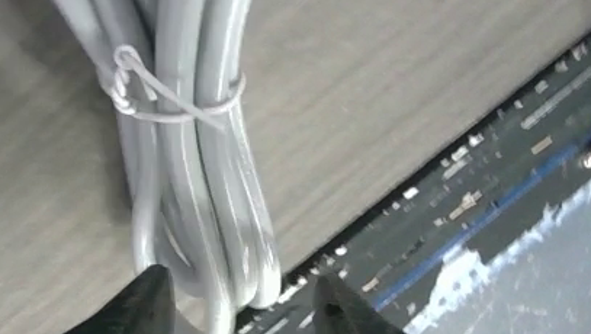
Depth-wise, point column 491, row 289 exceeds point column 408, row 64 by 16.5 cm.
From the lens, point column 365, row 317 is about 10.5 cm away.
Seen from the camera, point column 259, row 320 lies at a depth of 26.1 cm.
